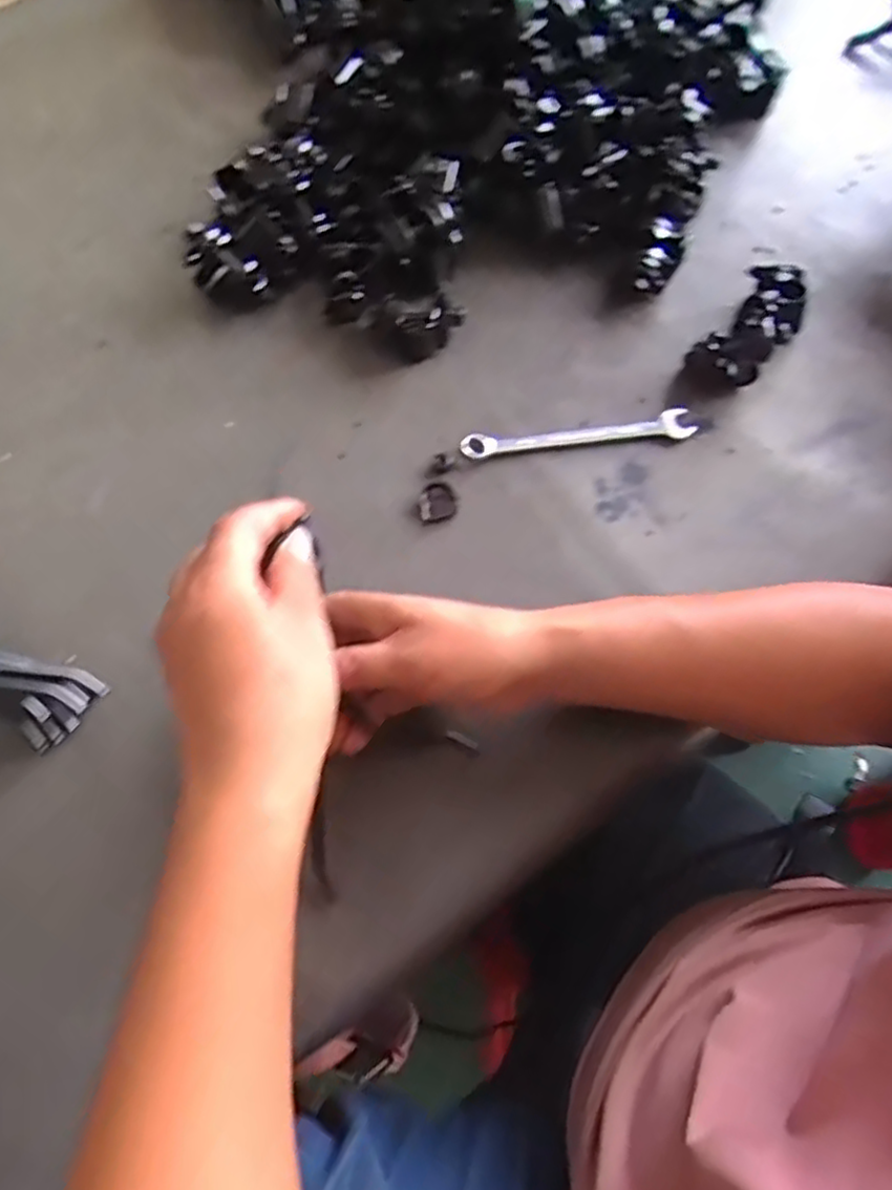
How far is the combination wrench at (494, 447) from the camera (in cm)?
52.5
